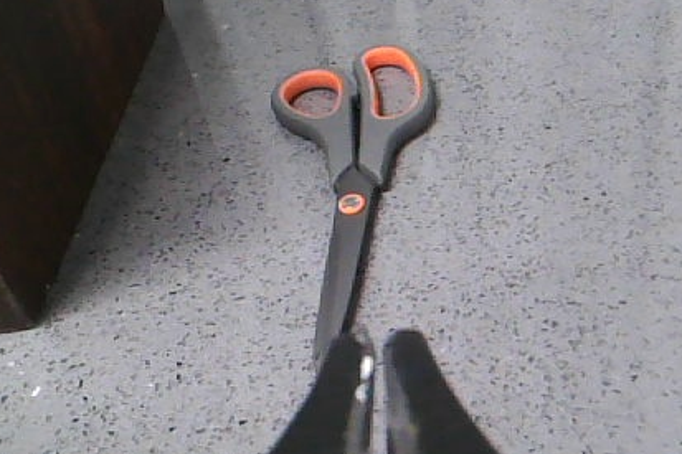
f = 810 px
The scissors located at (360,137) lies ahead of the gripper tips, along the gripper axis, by 25 centimeters.
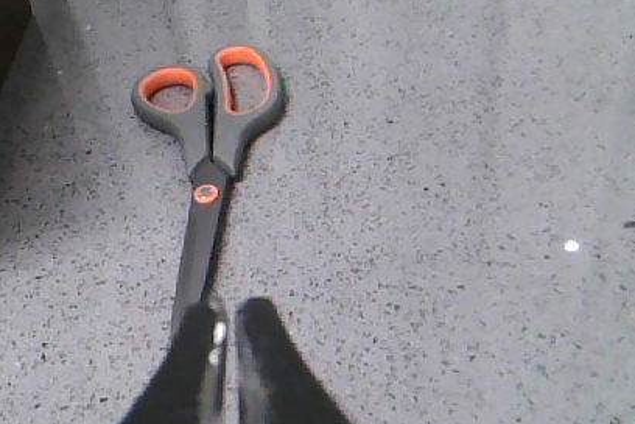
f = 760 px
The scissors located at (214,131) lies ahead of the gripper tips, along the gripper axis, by 25 centimeters.
